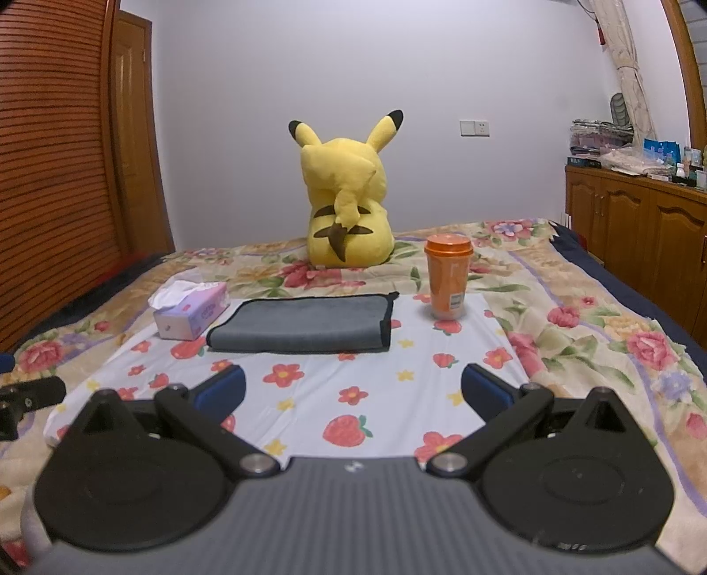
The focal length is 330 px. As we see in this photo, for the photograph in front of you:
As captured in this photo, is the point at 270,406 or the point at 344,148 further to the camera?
the point at 344,148

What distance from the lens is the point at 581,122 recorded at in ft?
4.324

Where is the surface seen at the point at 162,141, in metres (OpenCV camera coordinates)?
(-1.258, -0.968, 1.703)

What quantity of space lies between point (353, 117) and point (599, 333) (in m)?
1.599

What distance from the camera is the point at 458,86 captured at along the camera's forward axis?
1.480 m

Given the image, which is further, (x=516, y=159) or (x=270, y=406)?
(x=516, y=159)

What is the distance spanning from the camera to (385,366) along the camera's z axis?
431 mm

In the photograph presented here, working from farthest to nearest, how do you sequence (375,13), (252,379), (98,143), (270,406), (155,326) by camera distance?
(375,13), (98,143), (155,326), (252,379), (270,406)

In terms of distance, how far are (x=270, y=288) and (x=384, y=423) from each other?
54.3 centimetres

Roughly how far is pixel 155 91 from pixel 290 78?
966 millimetres

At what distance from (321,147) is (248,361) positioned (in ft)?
1.864

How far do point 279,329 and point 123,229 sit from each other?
33.22 inches

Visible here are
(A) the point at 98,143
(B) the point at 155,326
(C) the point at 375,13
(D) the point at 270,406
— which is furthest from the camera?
(C) the point at 375,13

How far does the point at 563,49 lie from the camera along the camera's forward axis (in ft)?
4.129

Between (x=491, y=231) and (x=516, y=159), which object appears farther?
(x=516, y=159)

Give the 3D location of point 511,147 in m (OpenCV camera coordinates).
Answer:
(0.886, -0.812, 1.578)

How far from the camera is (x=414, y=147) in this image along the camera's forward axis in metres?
1.649

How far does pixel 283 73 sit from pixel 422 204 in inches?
43.31

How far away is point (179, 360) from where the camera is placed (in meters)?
0.472

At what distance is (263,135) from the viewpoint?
167.4 centimetres

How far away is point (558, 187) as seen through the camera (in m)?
1.626

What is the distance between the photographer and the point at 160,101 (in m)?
1.592

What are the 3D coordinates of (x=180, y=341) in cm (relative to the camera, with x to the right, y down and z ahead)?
(-32.1, 9.4, 53.1)
